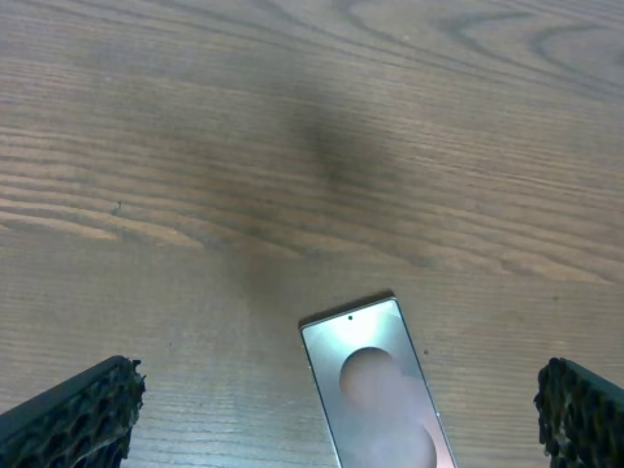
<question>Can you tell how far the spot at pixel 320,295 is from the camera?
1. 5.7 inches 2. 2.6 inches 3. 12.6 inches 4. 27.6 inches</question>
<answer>3</answer>
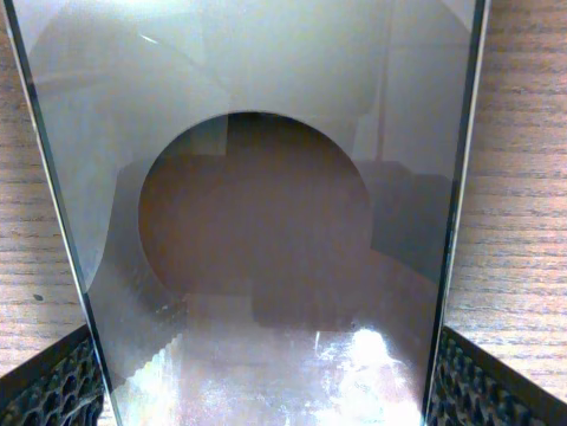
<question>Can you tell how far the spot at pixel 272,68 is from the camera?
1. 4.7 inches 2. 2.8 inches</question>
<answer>2</answer>
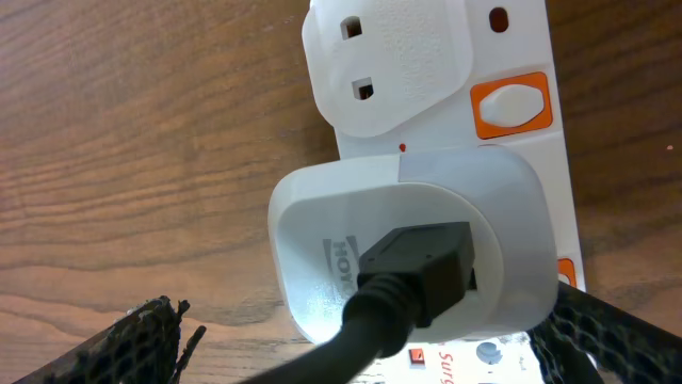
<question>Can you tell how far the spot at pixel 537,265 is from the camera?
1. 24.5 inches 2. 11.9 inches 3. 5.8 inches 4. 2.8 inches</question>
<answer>4</answer>
